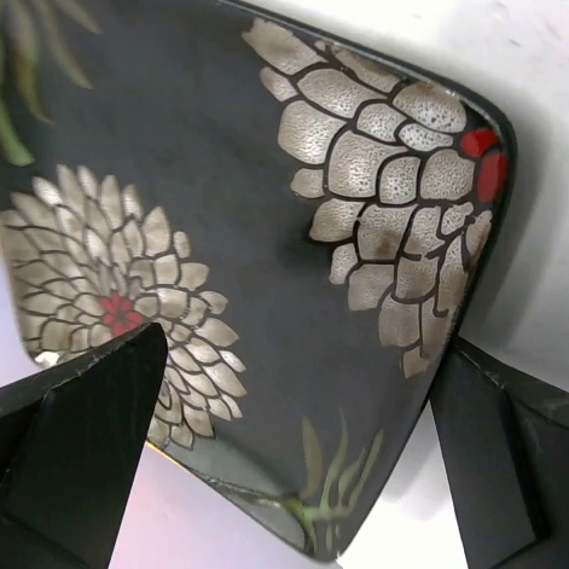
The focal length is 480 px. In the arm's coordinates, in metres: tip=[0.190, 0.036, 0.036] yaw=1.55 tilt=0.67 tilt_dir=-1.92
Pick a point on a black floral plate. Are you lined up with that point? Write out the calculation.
Black floral plate: at (210, 170)
Spot straight below the gripper: (305, 325)
Gap right in the picture ~ -0.037 m
Gap up in the picture ~ 0.043 m
Picture right, in the arm's axes = (cos(yaw), sin(yaw)) = (cos(1.55), sin(1.55)) = (0.021, 1.000)
Picture up, in the arm's axes = (-sin(yaw), cos(yaw)) = (-1.000, 0.021)
Move = gap right * picture right + gap up * picture up = -0.037 * (0.021, 1.000) + 0.043 * (-1.000, 0.021) = (-0.044, -0.036) m
Goal = tip + move = (0.190, 0.036) + (-0.044, -0.036) = (0.146, 0.000) m
Length of the move = sqrt((-0.044)**2 + (-0.036)**2) = 0.057 m
Lined up (within 0.02 m)? 0.057 >= 0.02, so no
